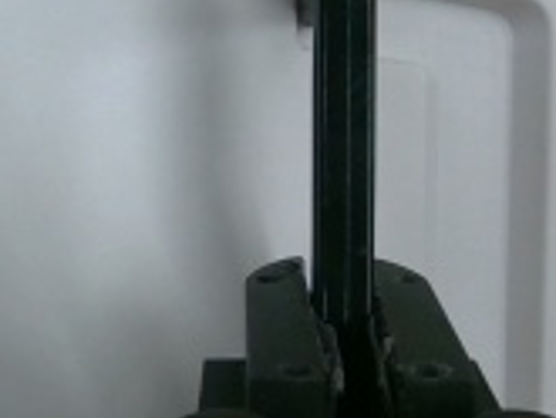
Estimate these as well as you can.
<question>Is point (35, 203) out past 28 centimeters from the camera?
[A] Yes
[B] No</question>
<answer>B</answer>
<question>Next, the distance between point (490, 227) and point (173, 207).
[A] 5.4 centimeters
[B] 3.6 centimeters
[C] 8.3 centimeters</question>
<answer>C</answer>
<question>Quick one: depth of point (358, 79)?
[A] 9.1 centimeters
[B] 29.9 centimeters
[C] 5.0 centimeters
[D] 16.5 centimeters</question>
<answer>A</answer>
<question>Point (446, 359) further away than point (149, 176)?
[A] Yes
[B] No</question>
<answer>B</answer>
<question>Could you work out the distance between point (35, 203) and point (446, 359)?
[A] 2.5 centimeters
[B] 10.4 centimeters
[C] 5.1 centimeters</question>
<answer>B</answer>
